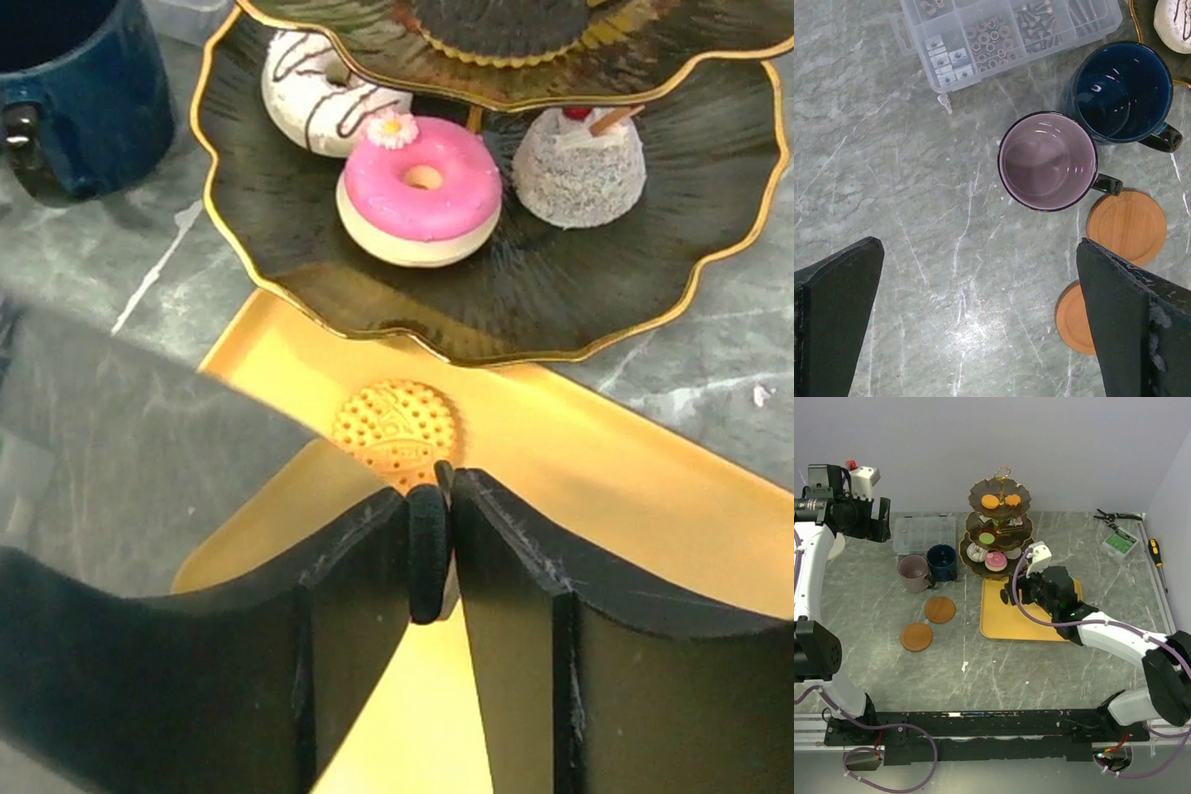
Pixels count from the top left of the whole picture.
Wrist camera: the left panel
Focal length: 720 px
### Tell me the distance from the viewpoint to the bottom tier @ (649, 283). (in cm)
29.2 cm

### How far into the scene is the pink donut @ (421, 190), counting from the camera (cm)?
29.2 cm

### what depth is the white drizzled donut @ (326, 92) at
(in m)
0.306 m

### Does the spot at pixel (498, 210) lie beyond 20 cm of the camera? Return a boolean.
True

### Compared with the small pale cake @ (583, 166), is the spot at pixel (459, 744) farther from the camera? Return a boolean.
False

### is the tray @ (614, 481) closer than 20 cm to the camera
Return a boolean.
False

